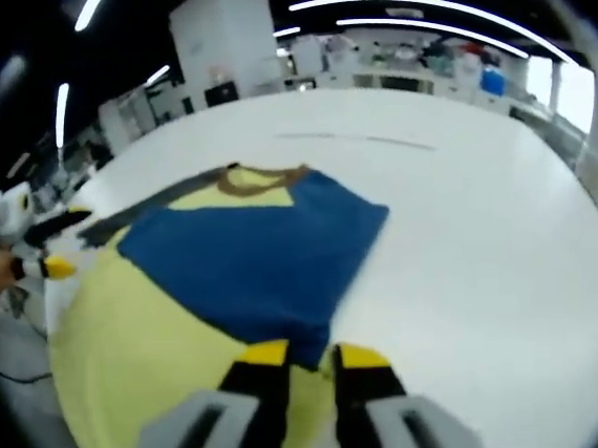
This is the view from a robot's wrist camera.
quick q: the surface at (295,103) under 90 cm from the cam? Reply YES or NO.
YES
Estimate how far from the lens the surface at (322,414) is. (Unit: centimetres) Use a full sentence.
The depth of the surface at (322,414) is 8.5 cm.
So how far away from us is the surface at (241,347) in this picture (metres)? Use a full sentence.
The depth of the surface at (241,347) is 0.125 m.
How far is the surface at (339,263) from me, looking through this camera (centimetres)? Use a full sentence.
Seen from the camera, the surface at (339,263) lies at a depth of 15.5 cm.
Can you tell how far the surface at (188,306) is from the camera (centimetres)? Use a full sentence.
The surface at (188,306) sits 15.3 cm from the camera.
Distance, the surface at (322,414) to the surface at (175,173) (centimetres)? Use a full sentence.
The surface at (322,414) and the surface at (175,173) are 45.9 cm apart.
